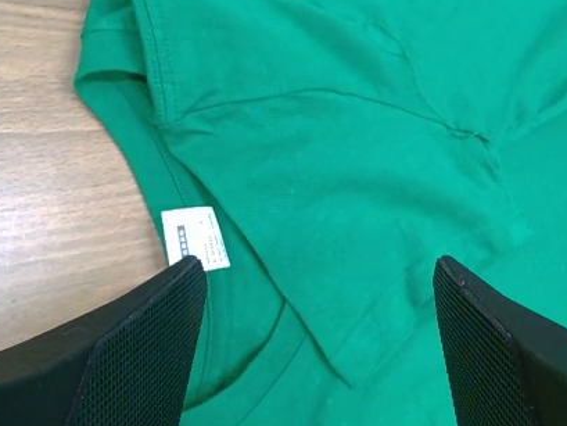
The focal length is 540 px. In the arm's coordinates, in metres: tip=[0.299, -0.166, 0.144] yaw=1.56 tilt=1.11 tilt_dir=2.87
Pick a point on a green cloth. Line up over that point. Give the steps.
Green cloth: at (562, 132)
Where the gripper would land: (205, 275)
Error right in the image ~ 0.257 m
Error up in the image ~ 0.104 m
Image right, in the arm's axes = (cos(yaw), sin(yaw)) = (cos(1.56), sin(1.56)) = (0.011, 1.000)
Image up, in the arm's axes = (-sin(yaw), cos(yaw)) = (-1.000, 0.011)
Move = error right * image right + error up * image up = 0.257 * (0.011, 1.000) + 0.104 * (-1.000, 0.011) = (-0.101, 0.258) m
Target = tip + move = (0.299, -0.166) + (-0.101, 0.258) = (0.198, 0.092) m
Length of the move = sqrt((-0.101)**2 + 0.258**2) = 0.277 m
Lined up already (within 0.02 m)? 0.277 >= 0.02, so no
